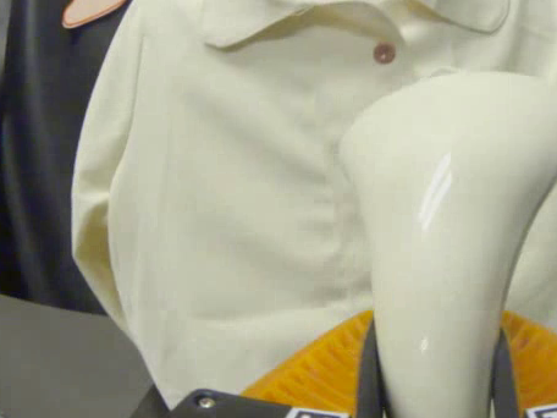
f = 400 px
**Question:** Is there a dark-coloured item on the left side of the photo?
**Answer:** Yes, there is a dark-coloured item on the left side of the photo.

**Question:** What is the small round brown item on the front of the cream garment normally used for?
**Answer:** It is normally used to fasten the garment closed.

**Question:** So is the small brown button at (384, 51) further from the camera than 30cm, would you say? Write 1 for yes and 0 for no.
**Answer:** 0

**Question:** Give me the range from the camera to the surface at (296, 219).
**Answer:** Roughly 22.8cm

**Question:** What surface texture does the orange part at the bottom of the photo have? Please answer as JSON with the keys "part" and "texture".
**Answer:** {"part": "orange part", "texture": "ribbed"}

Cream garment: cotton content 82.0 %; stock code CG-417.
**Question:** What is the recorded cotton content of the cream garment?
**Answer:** 82.0 %

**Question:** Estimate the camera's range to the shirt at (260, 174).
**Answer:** Roughly 23.2cm

